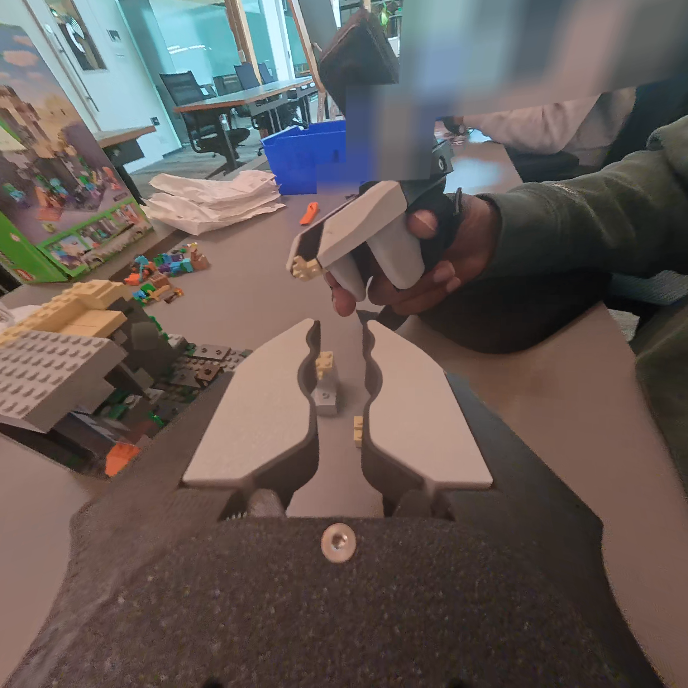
* **more distant of pixel (410, 621) / pixel (389, 515):** pixel (389, 515)
* **more distant of pixel (644, 137) / pixel (391, 307):** pixel (644, 137)
* **more distant of pixel (640, 355) / pixel (243, 178):** pixel (243, 178)
* **pixel (526, 354) observed depth (millimetres):** 234
* **true distance pixel (389, 515) to pixel (391, 307) (millimetres):** 147
